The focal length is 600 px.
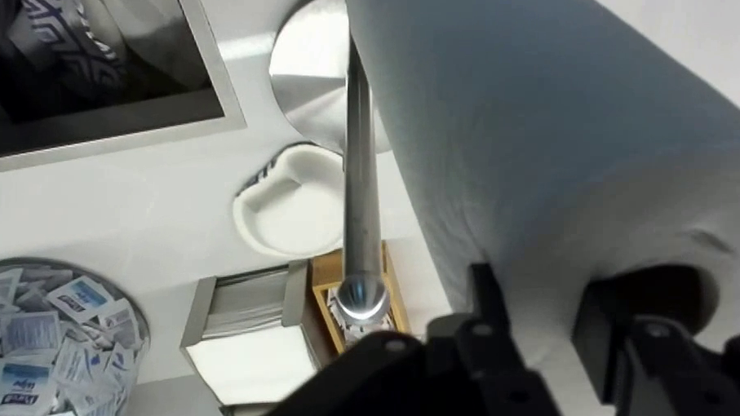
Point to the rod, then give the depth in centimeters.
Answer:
(362, 216), 39.3 centimeters

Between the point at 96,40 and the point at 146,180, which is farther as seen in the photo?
the point at 96,40

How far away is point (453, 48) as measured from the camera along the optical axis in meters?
0.195

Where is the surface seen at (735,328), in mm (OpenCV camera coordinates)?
(100, 33, 155)

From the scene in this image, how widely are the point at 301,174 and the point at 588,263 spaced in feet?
1.722

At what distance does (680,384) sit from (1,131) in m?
0.740

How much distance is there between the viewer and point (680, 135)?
0.130 m

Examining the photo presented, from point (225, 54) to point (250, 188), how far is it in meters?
0.147

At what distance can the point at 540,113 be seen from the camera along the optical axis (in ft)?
0.498

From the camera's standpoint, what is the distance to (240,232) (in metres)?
0.701

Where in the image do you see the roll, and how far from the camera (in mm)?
(550, 94), 154 mm

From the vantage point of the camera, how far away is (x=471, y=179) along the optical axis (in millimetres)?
163

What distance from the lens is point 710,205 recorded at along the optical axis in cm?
13.4

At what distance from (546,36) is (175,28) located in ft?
2.186

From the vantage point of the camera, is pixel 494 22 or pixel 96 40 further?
pixel 96 40

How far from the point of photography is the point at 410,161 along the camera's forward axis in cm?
20.5

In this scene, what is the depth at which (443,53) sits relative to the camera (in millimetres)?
198

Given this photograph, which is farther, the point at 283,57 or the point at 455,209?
the point at 283,57

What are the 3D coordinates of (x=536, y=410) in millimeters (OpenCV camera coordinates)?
(26, 32, 91)
